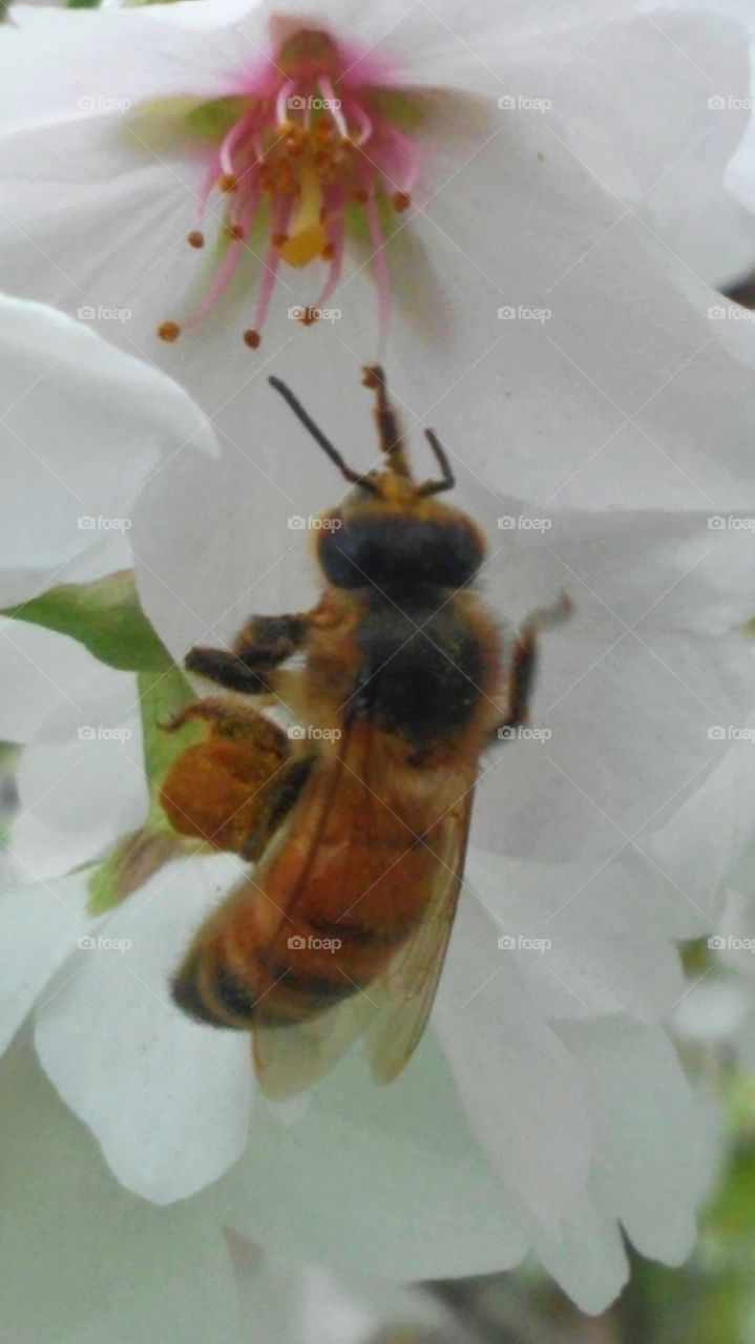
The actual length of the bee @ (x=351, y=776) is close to 1.6 cm.
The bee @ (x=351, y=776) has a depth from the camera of 5.7 cm.
